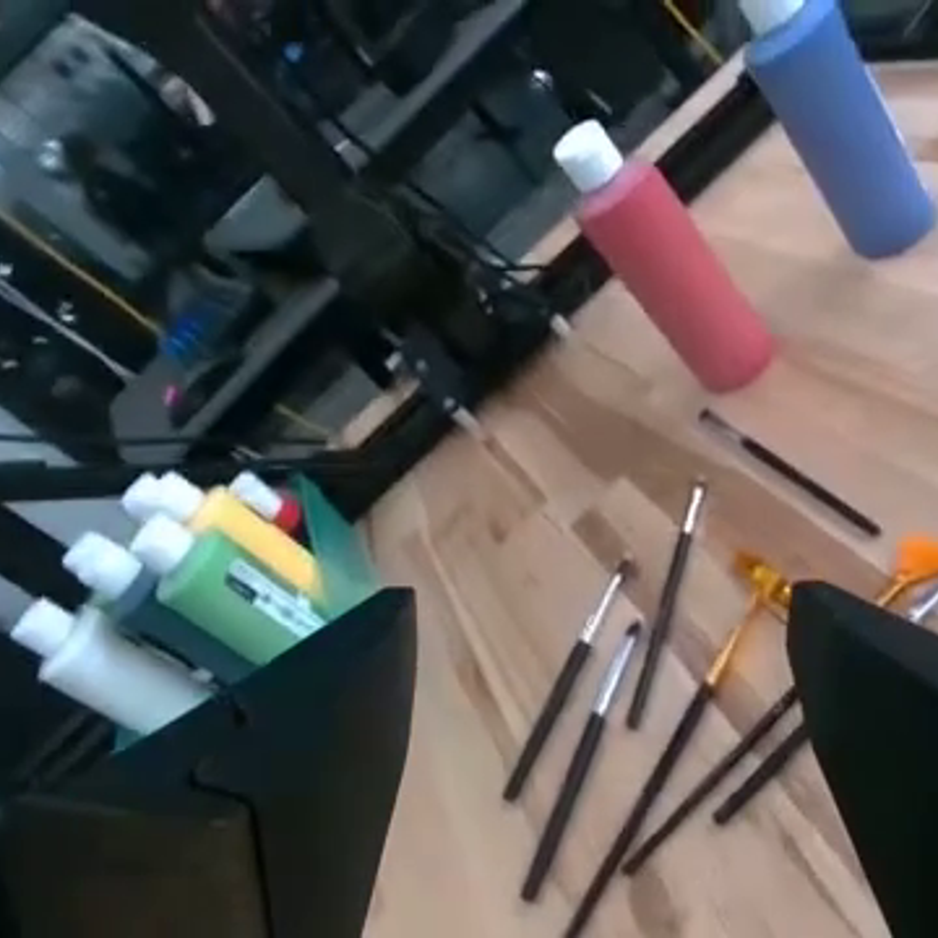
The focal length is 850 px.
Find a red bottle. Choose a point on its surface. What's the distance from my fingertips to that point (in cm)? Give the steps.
Where the fingertips would meet: pixel (620, 612), depth ≈ 10.9 cm
Red bottle: pixel (678, 261), depth ≈ 44.0 cm
Ahead = object depth - fingertip depth = 44.0 - 10.9 = 33.1 cm
Right of the fingertips ≈ 6.2 cm
Down from the fingertips ≈ -12.6 cm
Straight-line distance = sqrt(ahead^2 + right^2 + down^2) = sqrt(33.1^2 + 6.2^2 + (-12.6)^2) = 36.0 cm
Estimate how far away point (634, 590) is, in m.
0.432
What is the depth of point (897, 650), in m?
0.084
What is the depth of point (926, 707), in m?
0.075
